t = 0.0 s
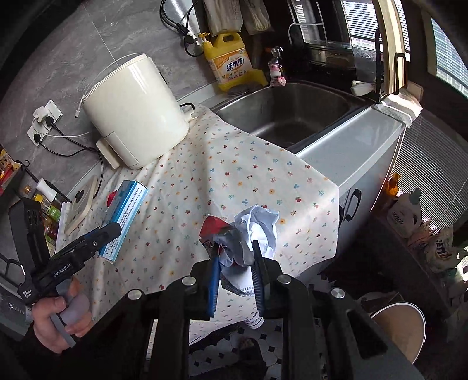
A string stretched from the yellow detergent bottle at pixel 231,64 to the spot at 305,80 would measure 9.9 in.
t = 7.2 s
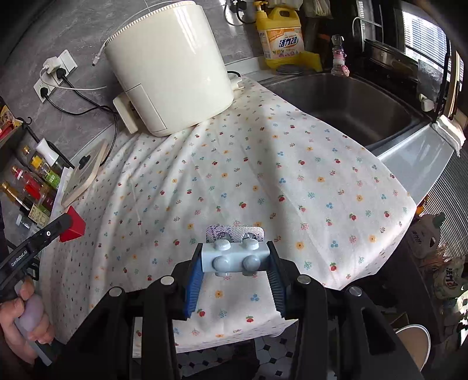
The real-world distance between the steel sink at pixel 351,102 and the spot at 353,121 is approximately 2.4 in.
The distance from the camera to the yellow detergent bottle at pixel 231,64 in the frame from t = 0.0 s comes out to 18.9 in.
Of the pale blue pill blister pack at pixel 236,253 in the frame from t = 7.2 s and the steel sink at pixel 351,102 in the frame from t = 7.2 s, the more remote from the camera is the steel sink.
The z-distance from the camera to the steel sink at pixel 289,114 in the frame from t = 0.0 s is 21.4 in.
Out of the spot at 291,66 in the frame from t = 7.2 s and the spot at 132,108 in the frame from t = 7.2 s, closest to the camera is the spot at 132,108 in the frame from t = 7.2 s.
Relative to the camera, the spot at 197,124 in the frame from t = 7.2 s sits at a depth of 13.2 in.
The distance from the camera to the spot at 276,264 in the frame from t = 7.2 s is 3.6 in.
